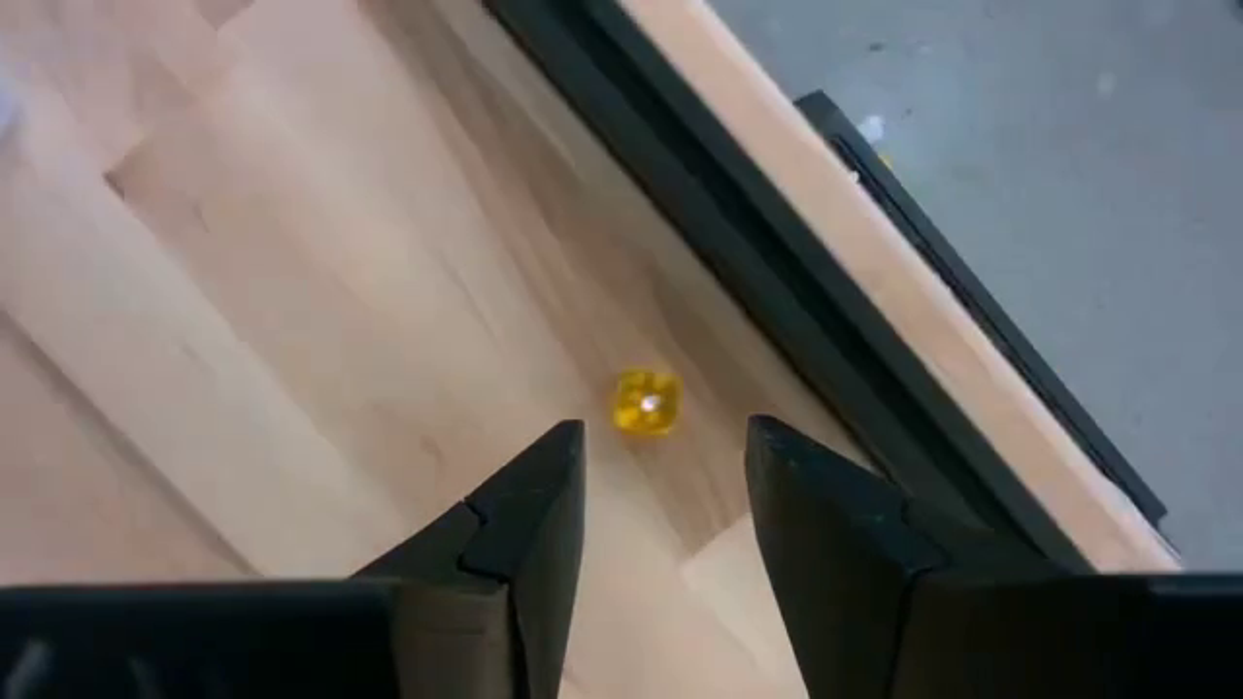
Q1. I'm curious how wide the tiny yellow die at [647, 404] is.
A1. 16 millimeters

